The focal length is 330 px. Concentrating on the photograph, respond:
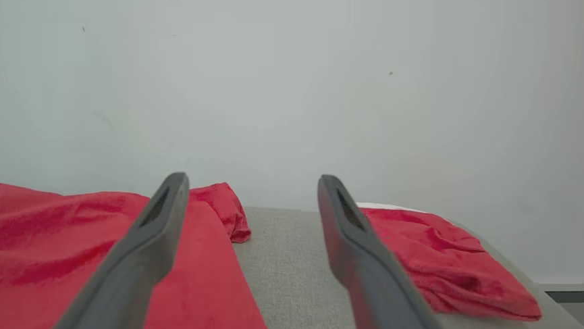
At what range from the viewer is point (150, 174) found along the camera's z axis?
64.3cm

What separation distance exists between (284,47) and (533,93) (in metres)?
0.49

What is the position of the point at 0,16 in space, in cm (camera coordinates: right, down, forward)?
(-51.7, -26.1, 50.1)

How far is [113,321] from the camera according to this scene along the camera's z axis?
6.0 centimetres

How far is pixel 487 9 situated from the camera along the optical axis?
1.953 feet

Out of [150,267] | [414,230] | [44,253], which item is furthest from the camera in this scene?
[414,230]

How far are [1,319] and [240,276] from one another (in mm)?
189

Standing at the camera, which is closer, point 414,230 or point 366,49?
point 414,230

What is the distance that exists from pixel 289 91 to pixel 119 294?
1.872 ft

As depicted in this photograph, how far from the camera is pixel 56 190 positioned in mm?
629

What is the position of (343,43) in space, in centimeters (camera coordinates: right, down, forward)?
(9.2, -21.6, 59.0)

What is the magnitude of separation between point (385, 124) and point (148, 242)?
2.053ft

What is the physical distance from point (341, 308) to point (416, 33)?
1.623 feet

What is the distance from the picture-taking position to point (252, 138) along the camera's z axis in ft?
2.10

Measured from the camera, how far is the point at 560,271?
85.8 cm

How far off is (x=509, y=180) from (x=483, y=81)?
0.23 meters

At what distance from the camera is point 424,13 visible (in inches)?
23.06

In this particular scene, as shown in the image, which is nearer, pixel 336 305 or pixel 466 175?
pixel 336 305

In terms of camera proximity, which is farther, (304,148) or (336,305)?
(304,148)

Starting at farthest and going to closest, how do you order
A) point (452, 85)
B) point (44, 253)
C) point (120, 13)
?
point (452, 85), point (120, 13), point (44, 253)

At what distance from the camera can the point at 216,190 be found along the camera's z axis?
399mm

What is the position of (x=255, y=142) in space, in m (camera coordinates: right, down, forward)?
(-0.073, -0.042, 0.642)

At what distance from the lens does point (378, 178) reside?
2.300 feet
